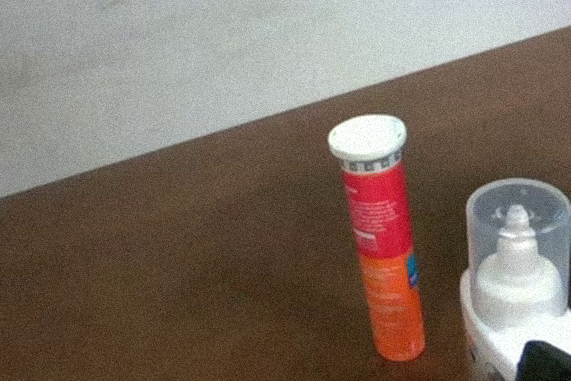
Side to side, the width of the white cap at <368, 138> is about 3 centimetres.
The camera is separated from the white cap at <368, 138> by 24 centimetres.
